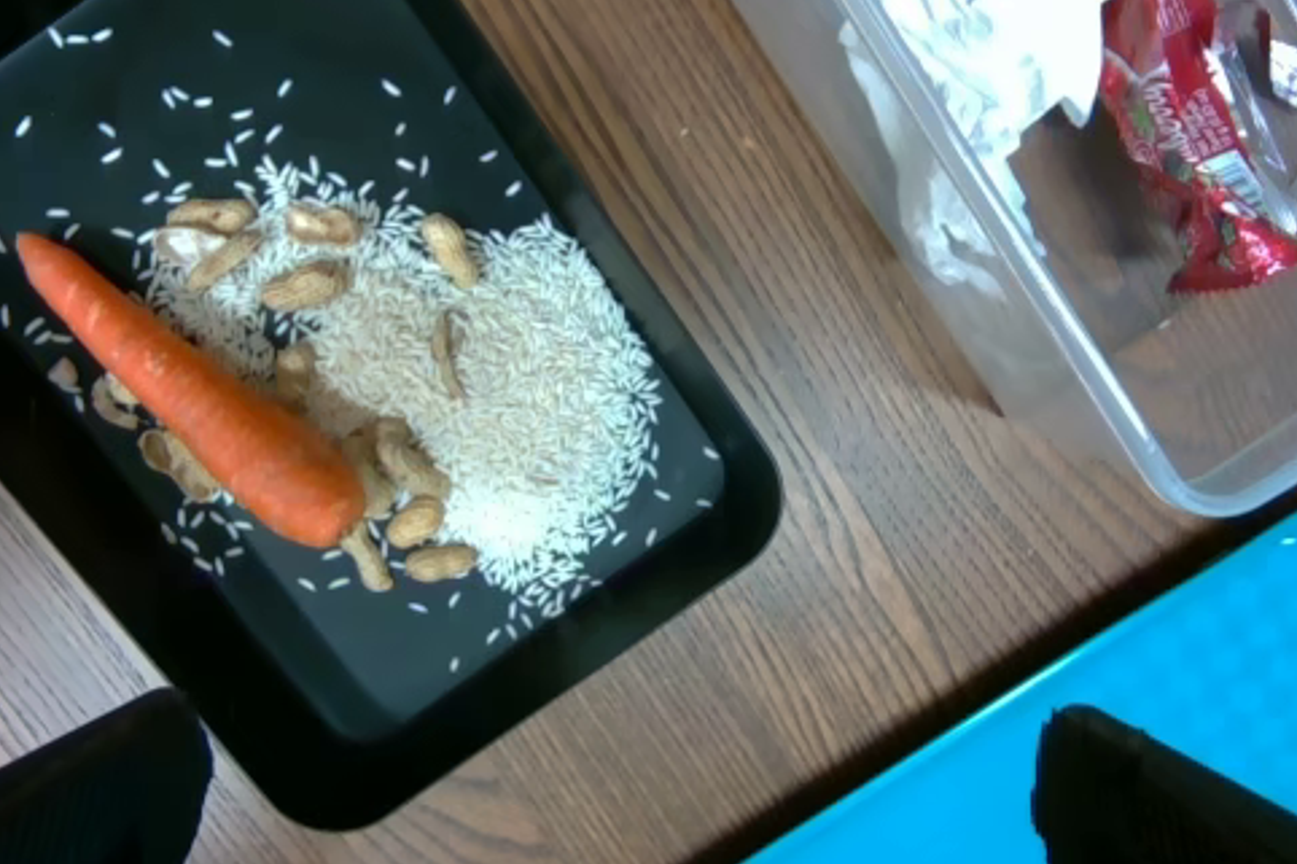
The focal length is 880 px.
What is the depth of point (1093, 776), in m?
0.085
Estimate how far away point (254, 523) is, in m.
0.295
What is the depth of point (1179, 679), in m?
0.326
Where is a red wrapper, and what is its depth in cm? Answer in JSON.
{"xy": [1174, 63], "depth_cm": 25.5}
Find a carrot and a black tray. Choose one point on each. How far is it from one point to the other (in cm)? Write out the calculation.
Carrot: pixel (283, 469), depth ≈ 26.2 cm
Black tray: pixel (343, 752), depth ≈ 30.5 cm
Gap in the image plane ≈ 10.1 cm
Depth gap = 30.5 − 26.2 = 4.3 cm
Straight-line distance = √(gap in the image plane² + depth gap²) = √(10.1² + 4.3²) = 11.0 cm
